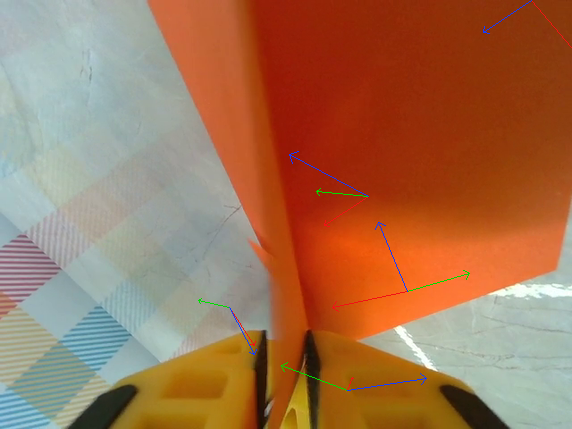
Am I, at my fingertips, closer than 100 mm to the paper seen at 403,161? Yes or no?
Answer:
yes
